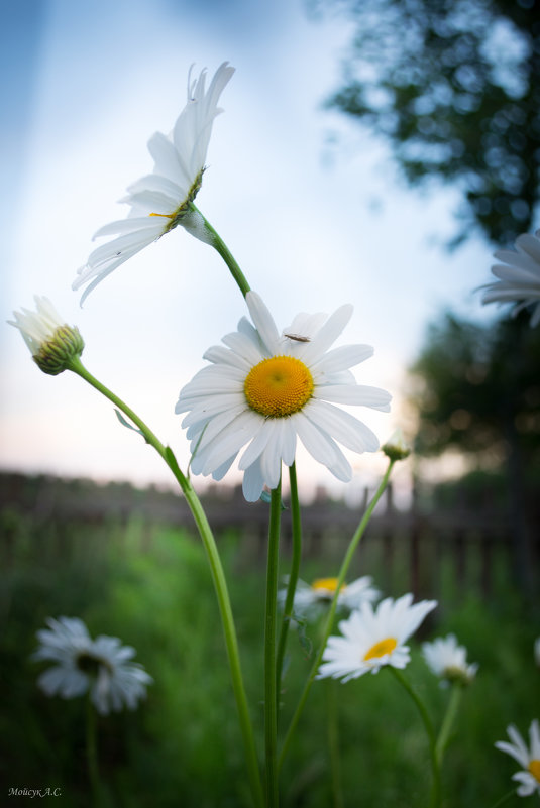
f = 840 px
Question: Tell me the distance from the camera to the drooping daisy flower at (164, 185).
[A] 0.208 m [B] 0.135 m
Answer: A

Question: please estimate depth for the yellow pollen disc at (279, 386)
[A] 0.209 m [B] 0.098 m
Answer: A

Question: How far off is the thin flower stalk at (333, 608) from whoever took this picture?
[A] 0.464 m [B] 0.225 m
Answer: B

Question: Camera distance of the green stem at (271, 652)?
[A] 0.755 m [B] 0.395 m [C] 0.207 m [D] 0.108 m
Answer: C

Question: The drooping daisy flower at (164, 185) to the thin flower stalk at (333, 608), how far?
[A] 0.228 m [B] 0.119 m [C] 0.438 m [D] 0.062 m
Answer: B

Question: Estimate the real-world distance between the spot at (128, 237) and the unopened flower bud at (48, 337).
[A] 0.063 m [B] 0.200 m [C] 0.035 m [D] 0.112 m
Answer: C

